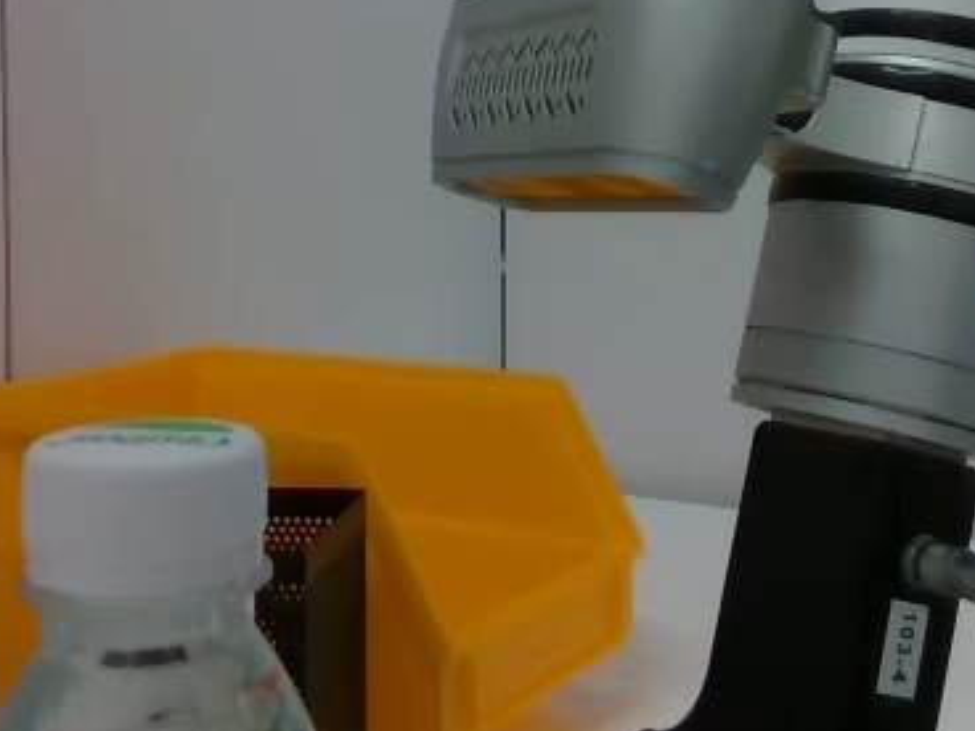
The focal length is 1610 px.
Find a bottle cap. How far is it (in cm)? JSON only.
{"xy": [141, 507], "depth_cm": 20.1}
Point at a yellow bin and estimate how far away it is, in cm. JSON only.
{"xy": [504, 546], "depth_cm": 61.7}
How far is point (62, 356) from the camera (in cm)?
66.7
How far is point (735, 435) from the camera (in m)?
0.931
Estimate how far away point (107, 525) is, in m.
0.201
